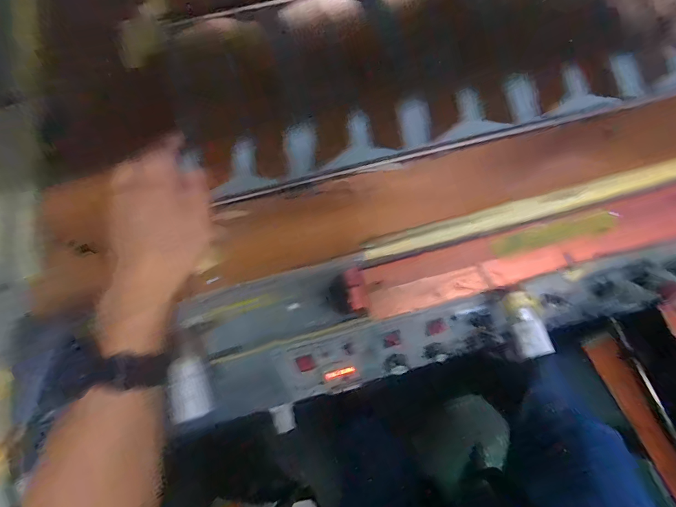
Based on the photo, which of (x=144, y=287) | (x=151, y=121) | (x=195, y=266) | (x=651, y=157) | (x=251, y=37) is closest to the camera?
(x=144, y=287)

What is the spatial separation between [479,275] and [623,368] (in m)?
0.753

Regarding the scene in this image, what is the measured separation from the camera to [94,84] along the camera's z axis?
56.1 centimetres

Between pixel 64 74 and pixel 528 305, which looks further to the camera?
pixel 64 74

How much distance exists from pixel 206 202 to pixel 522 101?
348 mm

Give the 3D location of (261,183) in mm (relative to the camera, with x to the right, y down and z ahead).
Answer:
(-76, -71, 396)

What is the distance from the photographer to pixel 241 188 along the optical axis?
1.272 ft

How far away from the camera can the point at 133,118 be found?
60.3 centimetres

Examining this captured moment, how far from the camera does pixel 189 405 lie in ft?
1.257

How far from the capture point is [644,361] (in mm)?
812

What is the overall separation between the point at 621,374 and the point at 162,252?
995mm

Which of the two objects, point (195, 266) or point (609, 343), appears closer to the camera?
point (195, 266)

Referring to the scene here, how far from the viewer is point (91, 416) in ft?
0.900

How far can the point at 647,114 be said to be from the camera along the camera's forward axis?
0.376 m

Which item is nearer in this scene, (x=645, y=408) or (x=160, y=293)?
(x=160, y=293)

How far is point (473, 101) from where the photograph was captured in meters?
0.406

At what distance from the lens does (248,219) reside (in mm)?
395

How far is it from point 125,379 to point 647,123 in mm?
545

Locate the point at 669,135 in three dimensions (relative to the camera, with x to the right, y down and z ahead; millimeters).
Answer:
(348, -124, 373)

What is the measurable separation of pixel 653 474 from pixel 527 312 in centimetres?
71.6

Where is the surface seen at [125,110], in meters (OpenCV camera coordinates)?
(-0.311, -0.212, 0.595)

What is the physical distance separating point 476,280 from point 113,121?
21.85 inches

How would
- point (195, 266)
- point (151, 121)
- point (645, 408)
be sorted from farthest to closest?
point (645, 408) > point (151, 121) > point (195, 266)
